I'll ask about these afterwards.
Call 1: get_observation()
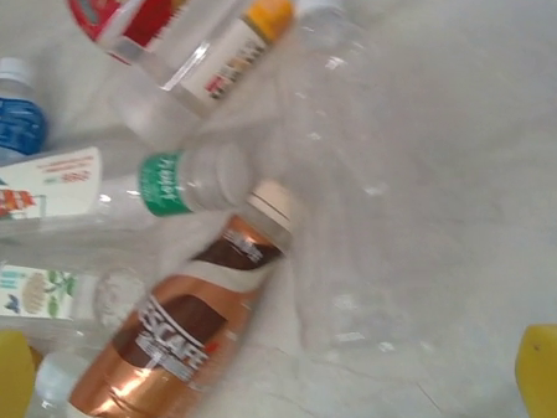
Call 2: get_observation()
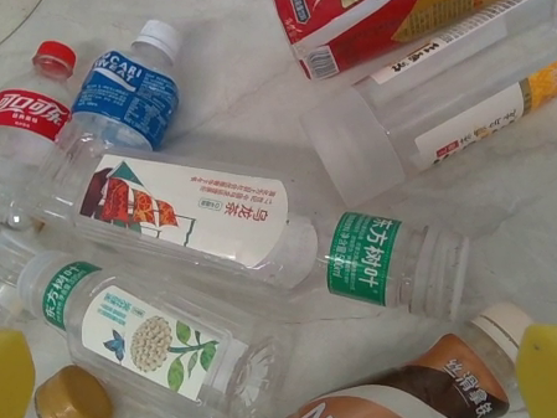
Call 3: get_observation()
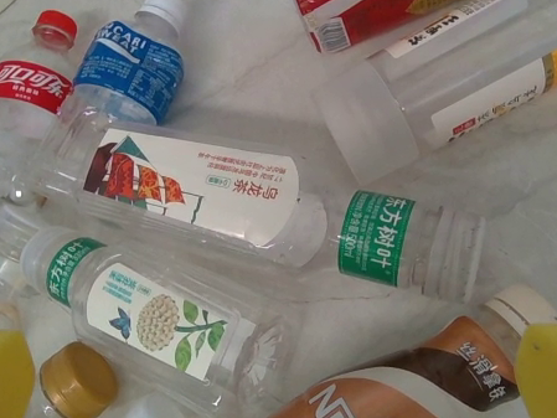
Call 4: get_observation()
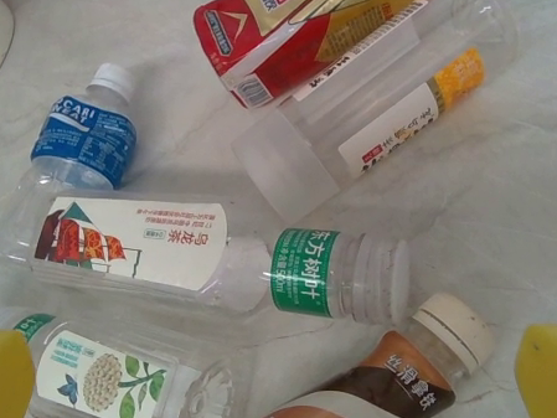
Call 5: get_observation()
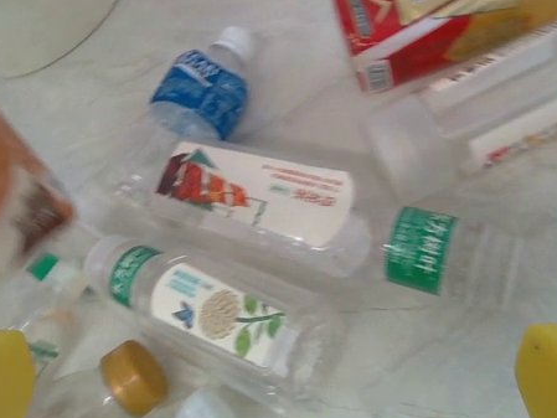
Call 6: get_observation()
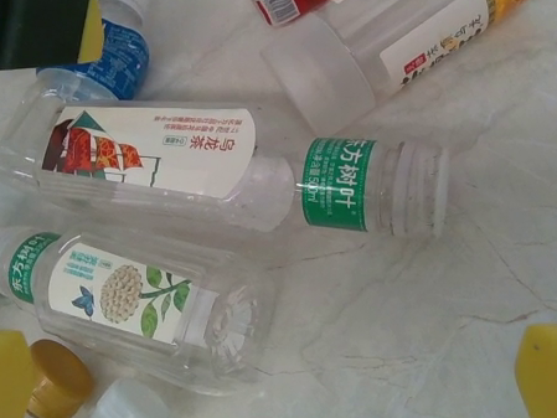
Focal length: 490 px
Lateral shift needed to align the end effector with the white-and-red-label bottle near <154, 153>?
It comes to 53mm left.
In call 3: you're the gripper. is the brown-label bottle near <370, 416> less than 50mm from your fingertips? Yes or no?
No.
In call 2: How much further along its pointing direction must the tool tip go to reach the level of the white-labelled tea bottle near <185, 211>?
137mm or so.
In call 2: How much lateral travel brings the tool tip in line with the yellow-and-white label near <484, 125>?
Best guess: 105mm right.
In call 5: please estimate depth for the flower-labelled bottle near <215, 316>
Its depth is about 241mm.
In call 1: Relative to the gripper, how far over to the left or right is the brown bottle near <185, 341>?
Probably 41mm left.
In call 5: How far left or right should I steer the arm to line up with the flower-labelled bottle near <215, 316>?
About 26mm left.
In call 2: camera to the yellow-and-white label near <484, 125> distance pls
Roughly 236mm.
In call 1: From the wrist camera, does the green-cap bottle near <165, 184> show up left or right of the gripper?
For the green-cap bottle near <165, 184>, it's left.
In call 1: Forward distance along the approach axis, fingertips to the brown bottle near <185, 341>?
Approximately 112mm.
